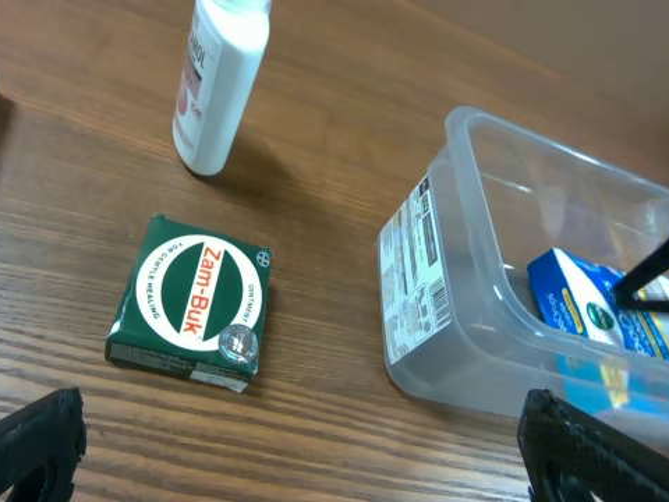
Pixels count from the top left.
The green Zam-Buk box at (187, 328) is the goal: which vertical direction on screen gets the small white bottle there? Answer: Down.
To get to the printed label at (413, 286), what vertical direction in the photo does the small white bottle need to move in? Answer: Down.
The printed label stays where it is. Does the green Zam-Buk box at (187, 328) need to be moved left or right to reach it? Answer: Right.
State whether the small white bottle lies to the right or left of the printed label as seen in the image. Answer: Left.
